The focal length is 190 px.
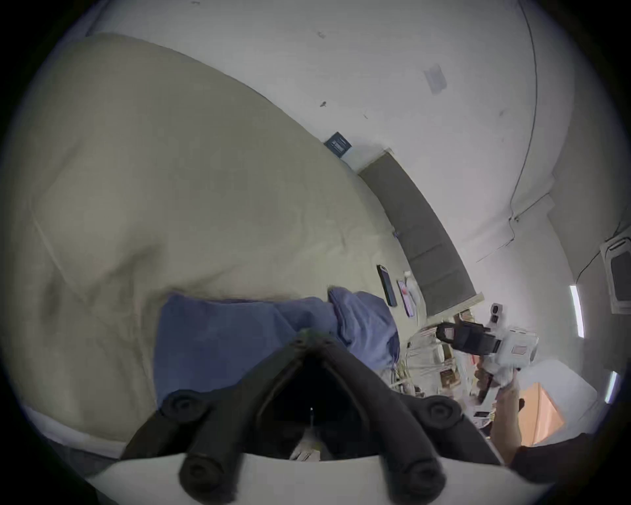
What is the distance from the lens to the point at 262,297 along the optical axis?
0.736 feet

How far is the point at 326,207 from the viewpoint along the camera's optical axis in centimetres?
51.0

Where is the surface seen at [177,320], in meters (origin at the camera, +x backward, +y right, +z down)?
(-0.126, -0.120, 0.059)

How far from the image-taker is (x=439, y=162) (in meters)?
1.476

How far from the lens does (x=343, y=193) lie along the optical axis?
2.327ft

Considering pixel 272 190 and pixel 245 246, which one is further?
pixel 272 190

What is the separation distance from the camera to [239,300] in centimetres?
19.8

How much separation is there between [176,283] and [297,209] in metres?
0.284

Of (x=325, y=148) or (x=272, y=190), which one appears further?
(x=325, y=148)

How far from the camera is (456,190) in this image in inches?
77.26

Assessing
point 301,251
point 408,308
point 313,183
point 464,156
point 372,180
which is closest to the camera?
point 301,251

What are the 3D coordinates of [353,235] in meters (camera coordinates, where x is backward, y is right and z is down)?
(-0.571, 0.118, -0.056)

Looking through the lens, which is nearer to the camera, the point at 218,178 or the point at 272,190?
the point at 218,178

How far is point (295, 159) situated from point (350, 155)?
946 millimetres

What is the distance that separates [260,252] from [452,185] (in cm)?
257.8

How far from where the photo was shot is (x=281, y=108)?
853 millimetres

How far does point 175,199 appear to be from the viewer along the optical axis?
0.594 feet

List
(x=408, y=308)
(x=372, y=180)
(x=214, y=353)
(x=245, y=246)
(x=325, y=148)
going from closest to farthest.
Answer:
(x=214, y=353) → (x=245, y=246) → (x=408, y=308) → (x=325, y=148) → (x=372, y=180)

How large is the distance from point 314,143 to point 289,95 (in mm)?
345

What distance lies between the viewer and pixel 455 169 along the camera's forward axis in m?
1.593

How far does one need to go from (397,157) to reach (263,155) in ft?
4.646

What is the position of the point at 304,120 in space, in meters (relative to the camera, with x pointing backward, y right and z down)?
(-0.962, -0.068, -0.818)

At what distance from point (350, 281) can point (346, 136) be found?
3.736 feet
